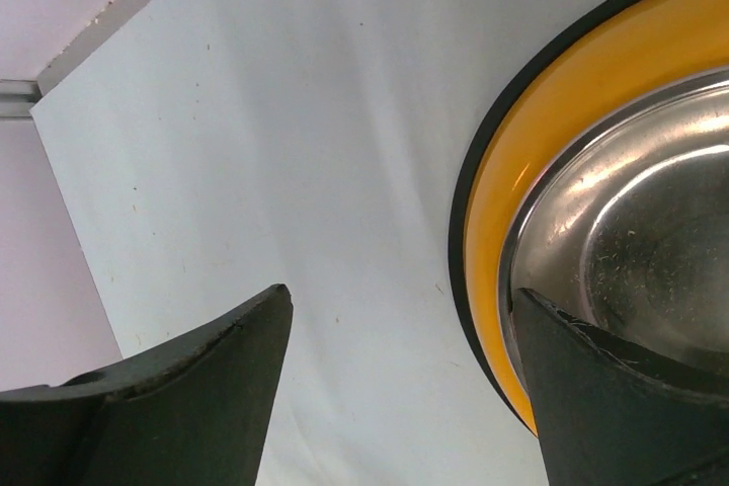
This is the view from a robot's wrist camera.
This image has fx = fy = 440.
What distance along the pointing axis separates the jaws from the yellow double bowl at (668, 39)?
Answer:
Approx. 3.8 cm.
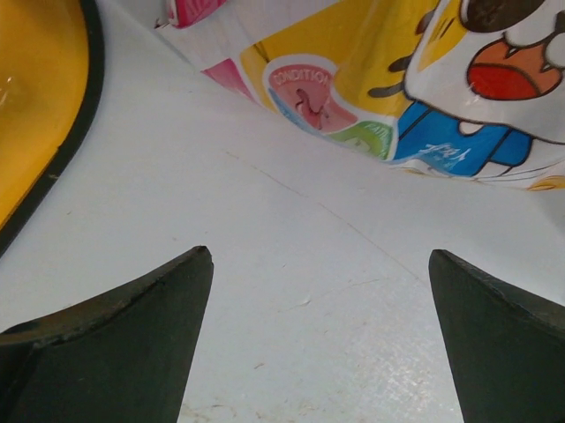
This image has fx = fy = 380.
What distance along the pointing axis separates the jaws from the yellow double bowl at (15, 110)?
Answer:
Approx. 7.7 cm.
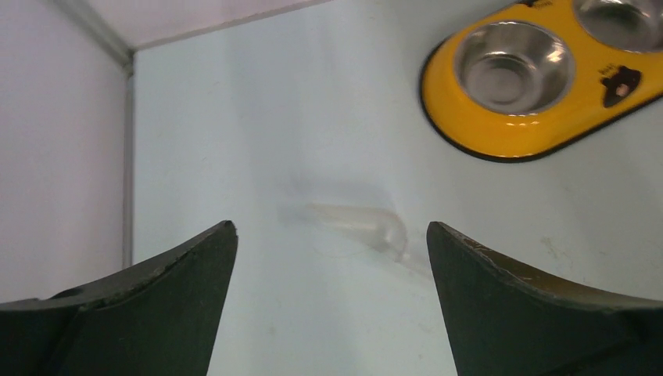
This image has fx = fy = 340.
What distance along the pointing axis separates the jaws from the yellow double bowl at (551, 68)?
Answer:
Approx. 30.0 cm.
